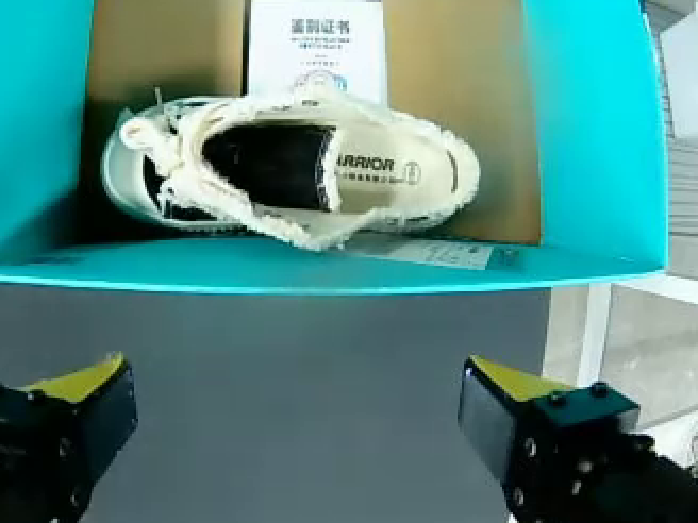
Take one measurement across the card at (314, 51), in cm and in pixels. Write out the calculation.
Actual size ≈ 11.1 cm
Edge pixels: (247, 51), (384, 51)
Size in pixels = 384 - 247 = 137 px
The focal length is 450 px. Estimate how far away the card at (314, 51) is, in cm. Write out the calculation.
Depth = focal length × actual size / size in pixels = 450 × 11.1 / 137 = 36.5 cm
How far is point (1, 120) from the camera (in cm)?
22.4
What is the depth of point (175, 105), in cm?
29.2
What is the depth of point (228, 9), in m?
0.345
